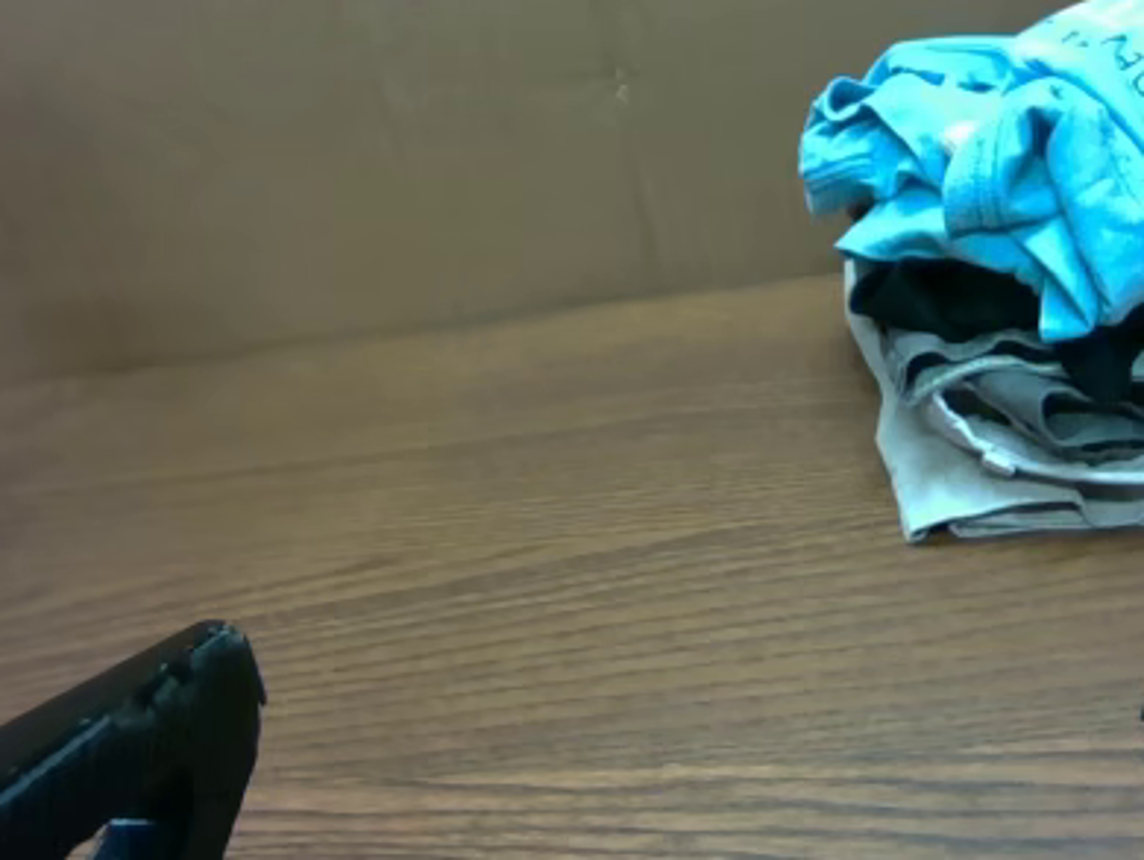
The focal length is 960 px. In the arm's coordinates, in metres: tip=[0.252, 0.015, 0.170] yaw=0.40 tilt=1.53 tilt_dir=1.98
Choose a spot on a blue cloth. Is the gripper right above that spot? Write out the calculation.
Blue cloth: at (1051, 154)
Spot straight below the gripper: below the image
Offset right in the image ~ 0.114 m
Offset up in the image ~ 0.250 m
Image right, in the arm's axes = (cos(yaw), sin(yaw)) = (cos(0.40), sin(0.40)) = (0.921, 0.389)
Image up, in the arm's axes = (-sin(yaw), cos(yaw)) = (-0.389, 0.921)
Move = offset right * image right + offset up * image up = 0.114 * (0.921, 0.389) + 0.250 * (-0.389, 0.921) = (0.008, 0.275) m
New position = tip + move = (0.252, 0.015) + (0.008, 0.275) = (0.260, 0.290) m
Length of the move = sqrt(0.008**2 + 0.275**2) = 0.275 m
Lined up (within 0.02 m)? 0.275 >= 0.02, so no
